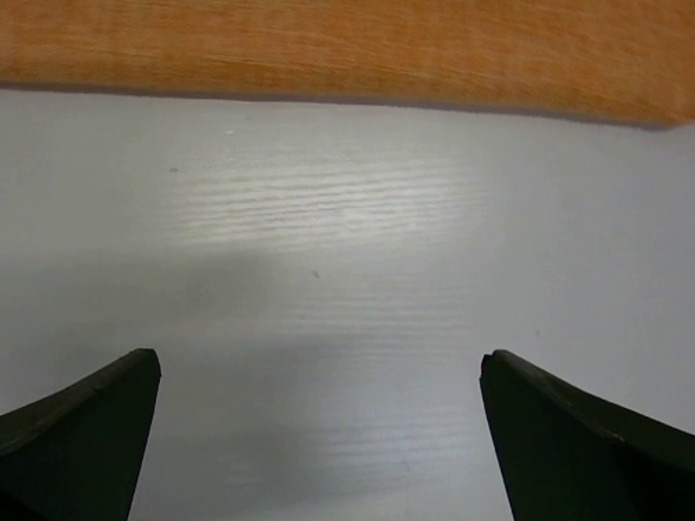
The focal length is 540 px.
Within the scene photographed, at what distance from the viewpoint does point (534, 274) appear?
0.268 metres

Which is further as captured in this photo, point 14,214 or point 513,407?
point 14,214

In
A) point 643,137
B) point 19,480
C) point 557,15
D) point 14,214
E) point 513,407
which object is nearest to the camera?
point 19,480

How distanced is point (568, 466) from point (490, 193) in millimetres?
182

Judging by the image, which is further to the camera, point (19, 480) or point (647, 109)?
point (647, 109)

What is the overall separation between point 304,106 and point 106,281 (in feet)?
0.378

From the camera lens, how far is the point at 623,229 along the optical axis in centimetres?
27.9

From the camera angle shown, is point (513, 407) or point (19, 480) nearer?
point (19, 480)

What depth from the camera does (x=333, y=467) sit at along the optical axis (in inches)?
9.71

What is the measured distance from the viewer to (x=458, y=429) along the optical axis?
259 mm

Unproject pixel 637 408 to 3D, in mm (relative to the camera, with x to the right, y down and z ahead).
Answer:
(150, 77, 281)

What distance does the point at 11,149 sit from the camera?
21.9cm

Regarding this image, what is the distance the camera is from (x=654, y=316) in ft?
0.927

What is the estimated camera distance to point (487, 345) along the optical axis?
263 millimetres

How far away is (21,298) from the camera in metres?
0.219

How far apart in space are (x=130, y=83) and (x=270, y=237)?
8.5cm

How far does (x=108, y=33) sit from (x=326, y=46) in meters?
0.086

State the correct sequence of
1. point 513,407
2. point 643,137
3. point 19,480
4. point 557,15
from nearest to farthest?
point 19,480
point 513,407
point 557,15
point 643,137

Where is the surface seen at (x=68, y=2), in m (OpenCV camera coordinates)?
(-0.109, -0.101, 0.210)

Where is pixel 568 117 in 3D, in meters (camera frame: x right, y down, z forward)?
(0.109, -0.070, 0.273)

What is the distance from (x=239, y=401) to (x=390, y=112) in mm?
149

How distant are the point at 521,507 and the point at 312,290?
0.469 feet

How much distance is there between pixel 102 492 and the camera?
0.353 ft
